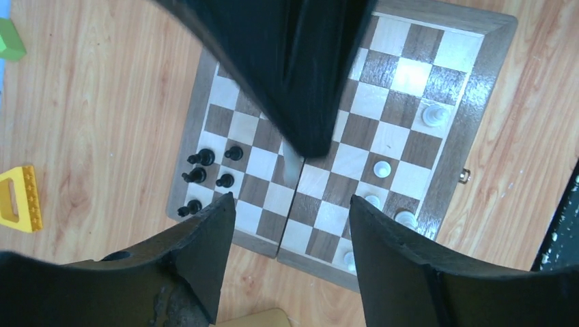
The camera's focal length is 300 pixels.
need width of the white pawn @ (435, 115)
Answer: Approx. 2.1 centimeters.
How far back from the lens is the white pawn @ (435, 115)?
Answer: Approx. 25.7 centimeters.
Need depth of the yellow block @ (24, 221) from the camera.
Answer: Approx. 41.8 centimeters.
